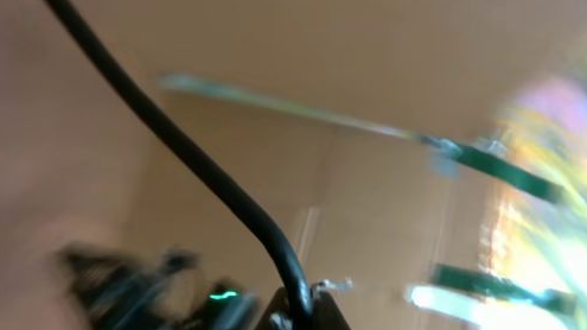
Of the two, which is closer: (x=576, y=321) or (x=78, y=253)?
(x=78, y=253)

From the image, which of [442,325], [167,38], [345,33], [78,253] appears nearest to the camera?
[78,253]

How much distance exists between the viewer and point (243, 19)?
623 millimetres

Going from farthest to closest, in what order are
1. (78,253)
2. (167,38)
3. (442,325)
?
(442,325)
(167,38)
(78,253)

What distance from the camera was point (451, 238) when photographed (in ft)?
2.863

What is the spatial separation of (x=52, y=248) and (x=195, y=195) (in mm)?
319

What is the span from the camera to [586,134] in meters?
0.898

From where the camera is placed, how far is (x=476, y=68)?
0.591 metres

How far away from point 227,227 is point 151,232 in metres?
0.188

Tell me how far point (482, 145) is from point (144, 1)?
77.9 cm

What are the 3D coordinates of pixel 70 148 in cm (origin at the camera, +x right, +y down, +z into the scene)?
(-41.0, -2.9, 72.1)

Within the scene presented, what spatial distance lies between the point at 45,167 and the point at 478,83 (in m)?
0.751

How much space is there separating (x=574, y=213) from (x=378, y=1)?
2.397 ft

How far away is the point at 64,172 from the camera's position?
0.721m

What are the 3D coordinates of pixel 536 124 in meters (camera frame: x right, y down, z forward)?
(0.593, -0.100, 0.913)

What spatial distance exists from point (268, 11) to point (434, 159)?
55.3cm

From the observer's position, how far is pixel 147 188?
972 mm

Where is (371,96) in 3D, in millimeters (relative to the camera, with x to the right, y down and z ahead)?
(163, -142, 800)

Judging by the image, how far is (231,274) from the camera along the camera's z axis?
0.907 meters

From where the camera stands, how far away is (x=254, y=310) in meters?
0.460

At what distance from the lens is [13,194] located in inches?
24.51

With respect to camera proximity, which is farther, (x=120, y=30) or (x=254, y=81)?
(x=254, y=81)

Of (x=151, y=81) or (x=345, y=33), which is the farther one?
(x=151, y=81)
